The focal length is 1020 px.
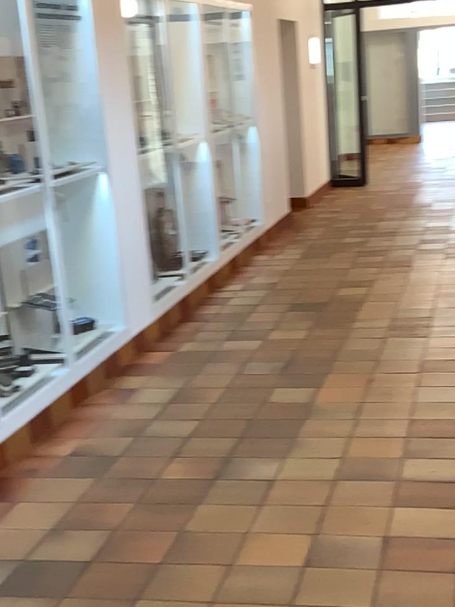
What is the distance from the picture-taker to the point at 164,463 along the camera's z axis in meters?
4.41

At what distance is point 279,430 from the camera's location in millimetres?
4668

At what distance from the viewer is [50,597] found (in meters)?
3.30

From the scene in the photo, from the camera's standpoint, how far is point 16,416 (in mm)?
4793

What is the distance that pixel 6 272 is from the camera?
16.1 ft
